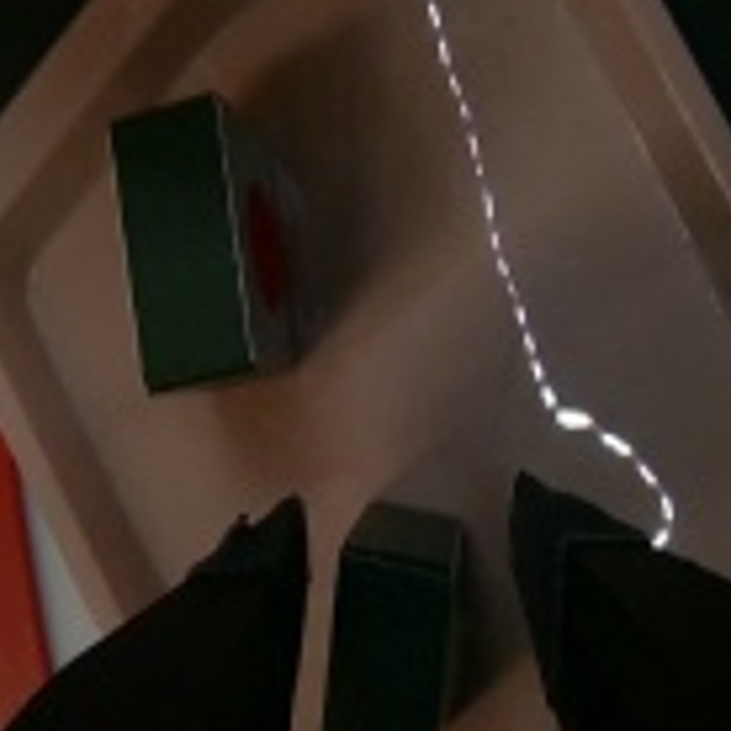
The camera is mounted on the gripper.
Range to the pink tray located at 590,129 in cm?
17.2

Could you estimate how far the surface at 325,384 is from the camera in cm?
17.7

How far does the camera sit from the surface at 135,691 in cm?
8.4

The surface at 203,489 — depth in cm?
18.0

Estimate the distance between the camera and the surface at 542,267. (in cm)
17.3

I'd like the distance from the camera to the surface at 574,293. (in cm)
17.2

